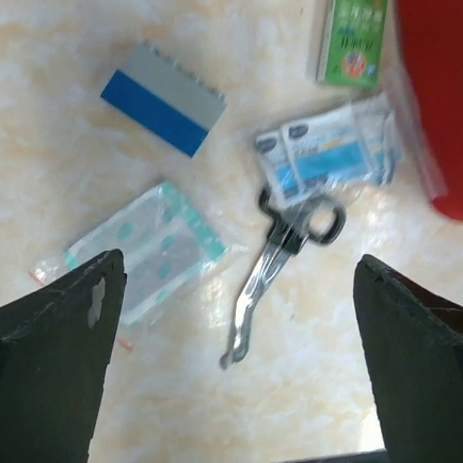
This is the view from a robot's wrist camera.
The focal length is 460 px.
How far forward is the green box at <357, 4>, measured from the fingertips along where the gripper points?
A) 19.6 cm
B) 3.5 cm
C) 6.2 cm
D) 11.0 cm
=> A) 19.6 cm
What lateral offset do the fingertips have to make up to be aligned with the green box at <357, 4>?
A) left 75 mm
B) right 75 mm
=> B) right 75 mm
